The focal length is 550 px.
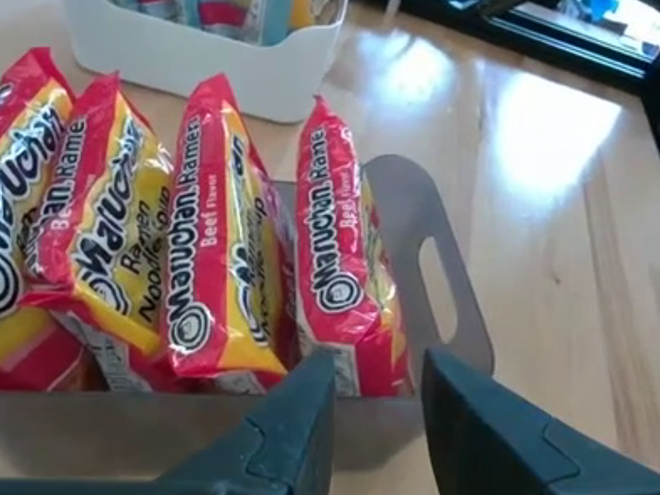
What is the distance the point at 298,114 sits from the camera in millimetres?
411

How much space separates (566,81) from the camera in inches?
23.95

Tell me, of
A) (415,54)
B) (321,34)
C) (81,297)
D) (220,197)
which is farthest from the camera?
(415,54)

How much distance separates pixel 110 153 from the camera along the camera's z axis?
201 mm

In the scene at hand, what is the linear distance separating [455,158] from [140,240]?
305 mm

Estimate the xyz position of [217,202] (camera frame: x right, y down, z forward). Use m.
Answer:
(-0.040, -0.016, 0.193)

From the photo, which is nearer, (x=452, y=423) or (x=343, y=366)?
(x=452, y=423)

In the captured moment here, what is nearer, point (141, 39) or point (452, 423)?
point (452, 423)

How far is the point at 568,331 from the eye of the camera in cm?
34.1

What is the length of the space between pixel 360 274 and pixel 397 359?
3.2 centimetres

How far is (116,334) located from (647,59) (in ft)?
2.270

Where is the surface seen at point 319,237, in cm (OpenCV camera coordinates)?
(-0.4, -0.3, 19.3)

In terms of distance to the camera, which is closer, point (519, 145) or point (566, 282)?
point (566, 282)

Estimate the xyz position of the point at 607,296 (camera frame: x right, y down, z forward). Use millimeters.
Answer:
(191, 34, 373)

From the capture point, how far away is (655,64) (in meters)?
0.608

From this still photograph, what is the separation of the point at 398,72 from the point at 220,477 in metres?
0.504

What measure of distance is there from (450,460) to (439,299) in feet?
0.824

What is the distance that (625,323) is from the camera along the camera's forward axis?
0.360m

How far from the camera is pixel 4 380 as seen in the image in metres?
0.162

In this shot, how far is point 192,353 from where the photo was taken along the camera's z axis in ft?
0.517

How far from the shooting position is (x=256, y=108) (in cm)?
40.2

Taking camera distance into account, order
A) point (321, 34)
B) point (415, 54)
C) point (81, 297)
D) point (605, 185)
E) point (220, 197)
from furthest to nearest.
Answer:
point (415, 54), point (605, 185), point (321, 34), point (220, 197), point (81, 297)

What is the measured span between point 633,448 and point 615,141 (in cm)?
34.3
